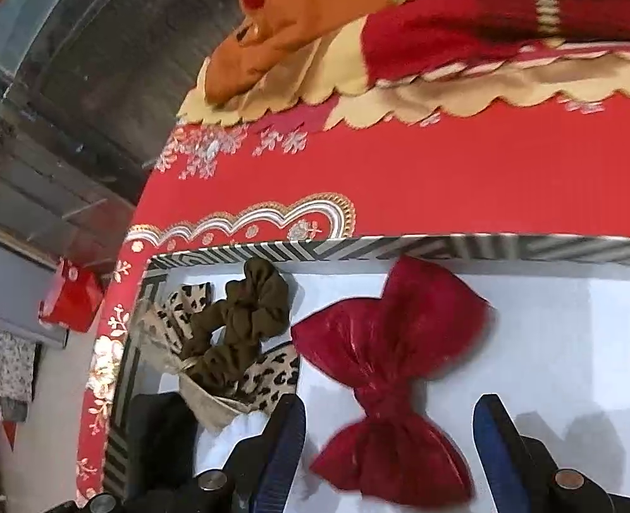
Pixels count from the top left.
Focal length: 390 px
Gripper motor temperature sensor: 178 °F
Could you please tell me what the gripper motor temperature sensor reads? 178 °F
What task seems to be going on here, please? Picking up a hair accessory
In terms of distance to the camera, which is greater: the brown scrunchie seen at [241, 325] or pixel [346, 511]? the brown scrunchie seen at [241, 325]
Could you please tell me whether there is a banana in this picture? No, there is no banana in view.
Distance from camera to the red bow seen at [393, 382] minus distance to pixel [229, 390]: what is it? roughly -5 cm
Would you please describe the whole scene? A shallow white box with a striped rim sits on a red, flower-patterned surface and holds a shiny dark red bow along with brown and leopard-print hair accessories. Two dark gripper fingers reach in from the bottom edge, on either side of the bow. Orange, red and tan fabrics lie behind the box, and a grey floor with a red object on it can be seen at the left.
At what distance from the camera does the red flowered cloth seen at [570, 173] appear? roughly 17 cm
